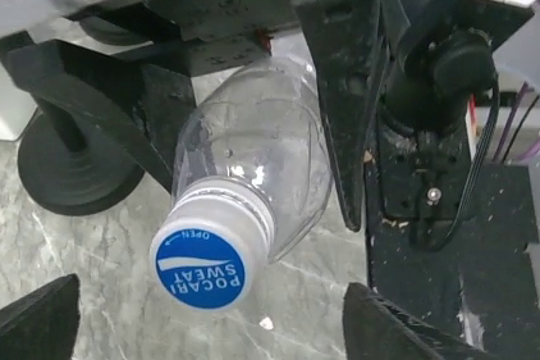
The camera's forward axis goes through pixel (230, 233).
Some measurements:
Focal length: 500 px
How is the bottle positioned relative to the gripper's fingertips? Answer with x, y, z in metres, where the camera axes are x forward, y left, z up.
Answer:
(0.010, -0.012, 0.037)
